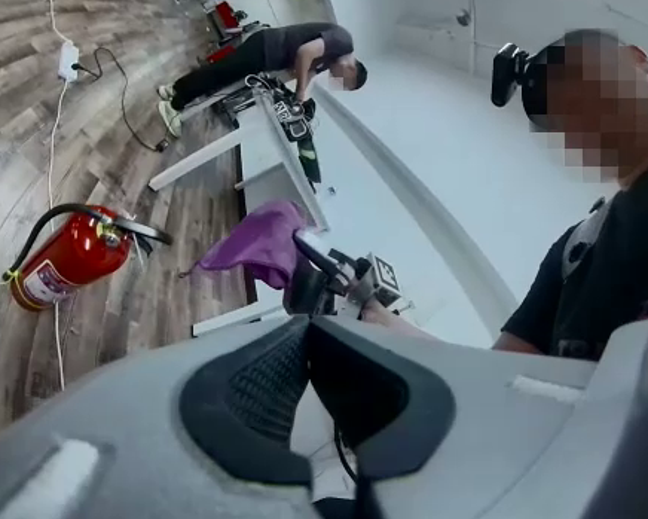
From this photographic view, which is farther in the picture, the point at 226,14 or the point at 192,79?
the point at 226,14

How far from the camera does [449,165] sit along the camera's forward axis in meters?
1.408

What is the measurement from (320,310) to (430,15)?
3700 mm

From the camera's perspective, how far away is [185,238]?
3.559 ft

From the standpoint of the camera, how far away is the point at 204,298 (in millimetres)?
1092

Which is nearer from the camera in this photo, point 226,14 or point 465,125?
point 465,125

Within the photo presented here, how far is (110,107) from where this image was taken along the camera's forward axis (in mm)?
656

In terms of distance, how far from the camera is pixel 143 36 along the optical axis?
912 mm

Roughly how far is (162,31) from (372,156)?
2.577m

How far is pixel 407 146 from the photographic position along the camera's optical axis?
1.593 meters

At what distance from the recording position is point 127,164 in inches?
29.74

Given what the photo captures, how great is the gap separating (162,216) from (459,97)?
104.50 inches

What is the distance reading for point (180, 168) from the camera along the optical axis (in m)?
0.880

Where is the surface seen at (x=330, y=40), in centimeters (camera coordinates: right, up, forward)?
(6.6, 125.4, 93.3)

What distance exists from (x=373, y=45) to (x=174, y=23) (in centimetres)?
298.1

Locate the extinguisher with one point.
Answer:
(72, 262)

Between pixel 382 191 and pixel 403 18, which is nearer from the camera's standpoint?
pixel 382 191

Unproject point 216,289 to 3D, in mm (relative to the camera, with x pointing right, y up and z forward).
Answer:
(-608, -187, 1225)
